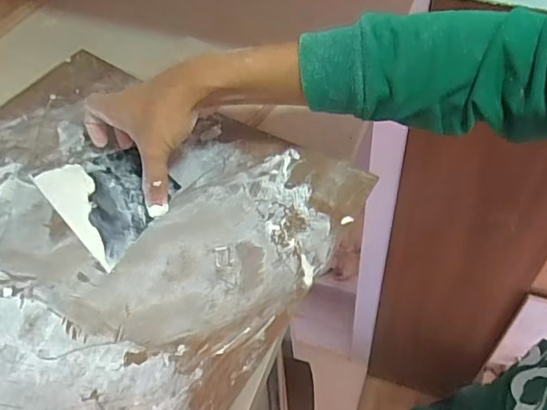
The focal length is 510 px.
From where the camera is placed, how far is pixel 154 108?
1.396ft

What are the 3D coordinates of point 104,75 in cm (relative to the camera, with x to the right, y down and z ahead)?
(-18.9, -14.6, 59.2)

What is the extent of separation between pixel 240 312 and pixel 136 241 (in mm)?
118

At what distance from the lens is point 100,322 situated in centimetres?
42.0

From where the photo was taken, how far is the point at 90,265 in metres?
0.452

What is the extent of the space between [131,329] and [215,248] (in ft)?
0.309

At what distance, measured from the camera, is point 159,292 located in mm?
433

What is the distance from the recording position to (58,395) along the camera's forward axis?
0.388 metres

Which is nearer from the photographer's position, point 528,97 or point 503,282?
point 528,97

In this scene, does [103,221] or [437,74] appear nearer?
[437,74]

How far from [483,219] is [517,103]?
3.510ft

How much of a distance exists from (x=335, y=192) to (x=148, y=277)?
180mm

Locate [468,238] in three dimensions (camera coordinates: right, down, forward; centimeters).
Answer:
(56.3, 9.8, 143.0)

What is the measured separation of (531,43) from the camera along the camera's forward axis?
33.8cm

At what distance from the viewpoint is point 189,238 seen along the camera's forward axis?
463 millimetres

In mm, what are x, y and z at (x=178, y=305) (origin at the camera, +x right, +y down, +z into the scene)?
(-76, 82, 426)

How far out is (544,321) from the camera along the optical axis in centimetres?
146.3

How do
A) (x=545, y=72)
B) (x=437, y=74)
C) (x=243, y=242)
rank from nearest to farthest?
(x=545, y=72)
(x=437, y=74)
(x=243, y=242)

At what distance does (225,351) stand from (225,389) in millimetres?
29

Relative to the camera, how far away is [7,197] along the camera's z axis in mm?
501

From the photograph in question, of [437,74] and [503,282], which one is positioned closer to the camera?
[437,74]

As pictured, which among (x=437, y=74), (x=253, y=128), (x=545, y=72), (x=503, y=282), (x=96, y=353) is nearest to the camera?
(x=545, y=72)

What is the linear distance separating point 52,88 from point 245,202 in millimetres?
269
